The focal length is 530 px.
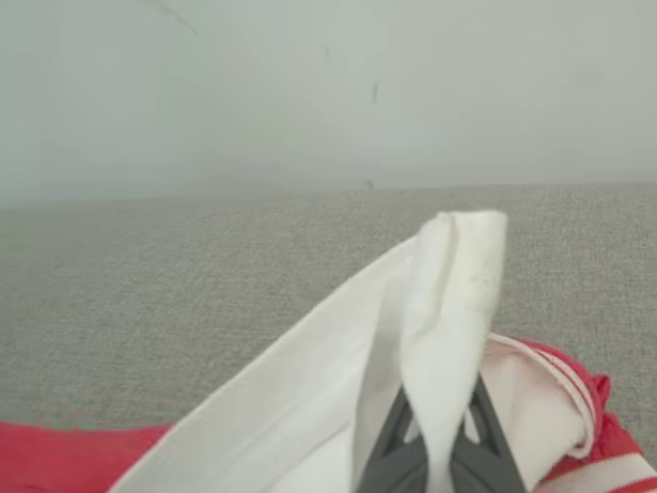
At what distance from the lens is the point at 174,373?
0.255m

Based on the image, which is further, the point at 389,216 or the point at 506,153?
the point at 506,153

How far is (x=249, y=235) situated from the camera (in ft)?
1.147

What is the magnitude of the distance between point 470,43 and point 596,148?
0.443 ft

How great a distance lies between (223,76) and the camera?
0.531 meters

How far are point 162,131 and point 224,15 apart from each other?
0.480 feet

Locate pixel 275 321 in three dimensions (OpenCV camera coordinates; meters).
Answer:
(-0.026, 0.036, 0.265)

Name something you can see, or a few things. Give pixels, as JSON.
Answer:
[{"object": "white sleeve", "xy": [450, 280]}]

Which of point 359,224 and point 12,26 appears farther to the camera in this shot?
point 12,26

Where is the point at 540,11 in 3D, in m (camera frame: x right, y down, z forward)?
(0.154, -0.173, 0.394)

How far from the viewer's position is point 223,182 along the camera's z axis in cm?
60.6

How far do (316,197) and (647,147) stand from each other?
278 millimetres

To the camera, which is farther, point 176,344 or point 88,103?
point 88,103

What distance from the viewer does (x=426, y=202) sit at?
1.088 ft

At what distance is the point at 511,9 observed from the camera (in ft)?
1.320

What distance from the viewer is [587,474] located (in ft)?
0.469

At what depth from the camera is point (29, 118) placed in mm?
650

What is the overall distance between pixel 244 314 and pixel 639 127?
1.140 feet
